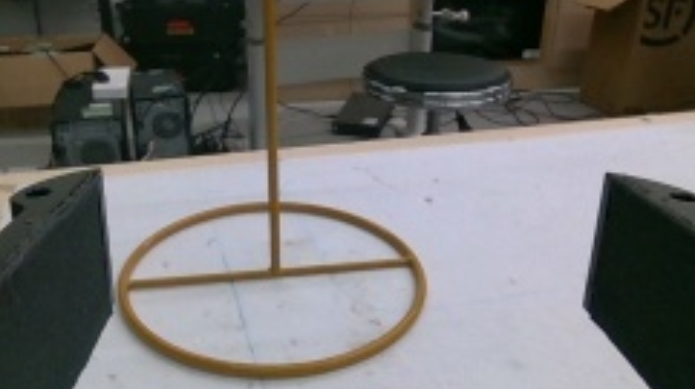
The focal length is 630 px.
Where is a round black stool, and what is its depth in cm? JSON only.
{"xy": [431, 82], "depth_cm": 126.9}
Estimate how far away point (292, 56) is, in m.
2.213
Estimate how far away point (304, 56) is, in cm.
221.2
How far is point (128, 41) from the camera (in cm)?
291.0
